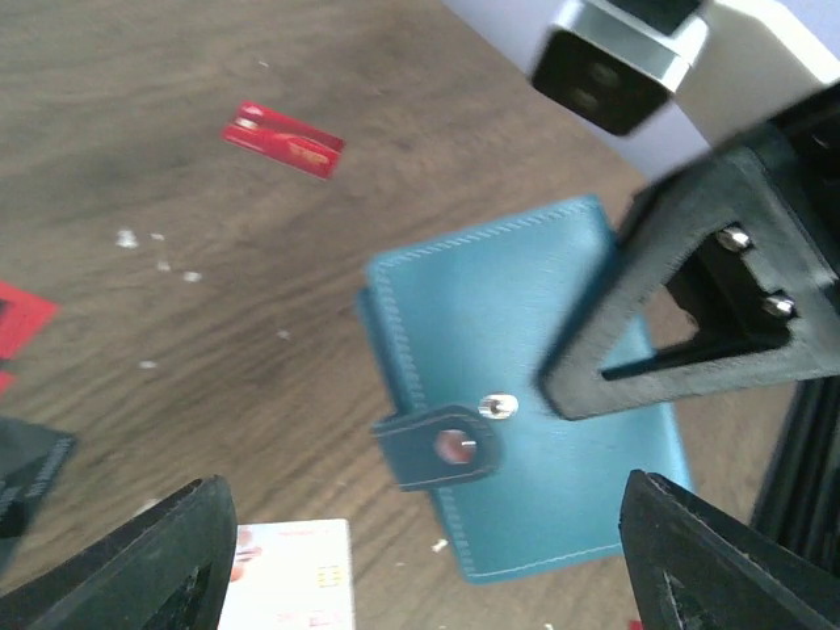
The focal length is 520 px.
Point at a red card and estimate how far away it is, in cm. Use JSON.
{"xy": [260, 130], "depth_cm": 40.2}
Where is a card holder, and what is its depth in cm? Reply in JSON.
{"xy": [465, 311], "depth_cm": 14.8}
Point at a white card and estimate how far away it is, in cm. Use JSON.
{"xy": [293, 574], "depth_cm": 24.6}
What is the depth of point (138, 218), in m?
0.321
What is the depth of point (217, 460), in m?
0.262
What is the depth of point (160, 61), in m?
0.404
